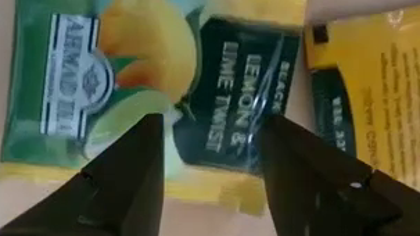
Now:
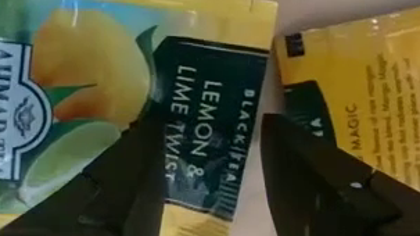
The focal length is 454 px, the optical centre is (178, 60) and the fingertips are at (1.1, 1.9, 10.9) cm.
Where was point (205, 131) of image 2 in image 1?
[247, 101]
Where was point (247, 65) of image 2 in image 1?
[283, 41]
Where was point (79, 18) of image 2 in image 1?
out of view
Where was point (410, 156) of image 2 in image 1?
[416, 134]
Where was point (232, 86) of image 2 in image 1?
[270, 60]
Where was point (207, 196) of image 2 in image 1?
[248, 160]
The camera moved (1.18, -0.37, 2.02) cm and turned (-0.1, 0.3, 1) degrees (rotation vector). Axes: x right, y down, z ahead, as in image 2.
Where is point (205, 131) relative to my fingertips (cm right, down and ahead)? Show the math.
Same point in image 1: (247, 101)
Lens distortion: small
Without the rotation = (247, 101) rotated by (0.1, -0.3, -1) degrees = (245, 99)
Shift in x = 245 - 205 = 40 px
Pixels from centre = 245 - 178 = 67 px
Depth = (focal length * move right - pixels from centre * move ahead) / shift = (454 * 1.18 - 67 * 2.02) / 40 = (535.72 - 135.34) / 40 = 400.38 / 40 = 10.0 cm
Right of the camera = (x - centre x) * depth / focal length = (205 - 178) * 10.0 / 454 = 0.6 cm
Down from the camera = (y - centre y) * depth / focal length = (131 - 60) * 10.0 / 454 = 1.6 cm
From the fingertips = (right, down, depth) - fingertips = (0.6, 1.6, 10.0) - (1.1, 1.9, 10.9) = (-0.5, -0.3, -0.9) cm
Is that point where the fingertips would close? yes
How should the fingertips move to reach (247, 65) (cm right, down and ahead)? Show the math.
Same point in image 1: (283, 41)
Lens distortion: small
Without the rotation = (283, 41) rotated by (0.1, -0.3, -1) degrees = (280, 38)
Shift in x = 280 - 247 = 33 px
Pixels from centre = 280 - 178 = 102 px
Depth = (focal length * move right - pixels from centre * move ahead) / shift = (454 * 1.18 - 102 * 2.02) / 33 = (535.72 - 206.04) / 33 = 329.68 / 33 = 10.0 cm
Right of the camera = (x - centre x) * depth / focal length = (247 - 178) * 10.0 / 454 = 1.5 cm
Down from the camera = (y - centre y) * depth / focal length = (65 - 60) * 10.0 / 454 = 0.1 cm
From the fingertips = (right, down, depth) - fingertips = (1.5, 0.1, 10.0) - (1.1, 1.9, 10.9) = (0.4, -1.8, -0.9) cm
Is that point where the fingertips would close? no
